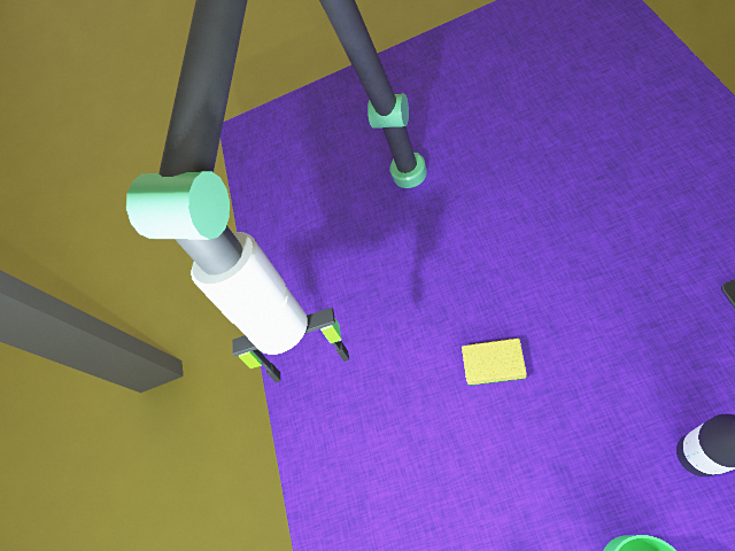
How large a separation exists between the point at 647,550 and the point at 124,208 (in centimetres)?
216.5

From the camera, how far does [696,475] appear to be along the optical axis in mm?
721

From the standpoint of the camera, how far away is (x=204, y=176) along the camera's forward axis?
417 millimetres

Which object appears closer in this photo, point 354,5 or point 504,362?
point 354,5

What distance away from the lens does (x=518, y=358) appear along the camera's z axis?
0.830 m

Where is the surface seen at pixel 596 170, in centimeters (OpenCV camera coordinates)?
(43.4, -19.9, 97.3)

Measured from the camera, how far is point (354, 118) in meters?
1.208

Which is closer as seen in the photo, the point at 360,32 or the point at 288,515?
the point at 360,32

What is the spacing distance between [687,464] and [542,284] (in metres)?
0.341

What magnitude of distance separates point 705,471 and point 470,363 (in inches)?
13.55

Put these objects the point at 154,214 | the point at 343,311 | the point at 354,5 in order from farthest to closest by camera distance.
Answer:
the point at 343,311 → the point at 354,5 → the point at 154,214

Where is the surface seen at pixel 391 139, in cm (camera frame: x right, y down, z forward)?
(4.4, -25.6, 96.5)

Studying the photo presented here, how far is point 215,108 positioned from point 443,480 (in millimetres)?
646

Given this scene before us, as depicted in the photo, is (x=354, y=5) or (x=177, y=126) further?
(x=354, y=5)

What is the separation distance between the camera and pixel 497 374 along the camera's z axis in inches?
32.60

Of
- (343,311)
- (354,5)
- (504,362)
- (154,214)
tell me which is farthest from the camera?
(343,311)

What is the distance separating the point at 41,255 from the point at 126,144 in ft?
2.037

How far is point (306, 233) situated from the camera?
1099 mm

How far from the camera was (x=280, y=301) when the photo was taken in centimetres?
52.0

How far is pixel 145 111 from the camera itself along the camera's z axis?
2.452 m

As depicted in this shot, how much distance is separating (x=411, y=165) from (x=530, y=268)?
0.312 m

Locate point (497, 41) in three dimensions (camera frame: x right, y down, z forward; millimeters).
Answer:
(302, -541, 1189)

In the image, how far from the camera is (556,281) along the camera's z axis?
0.900m
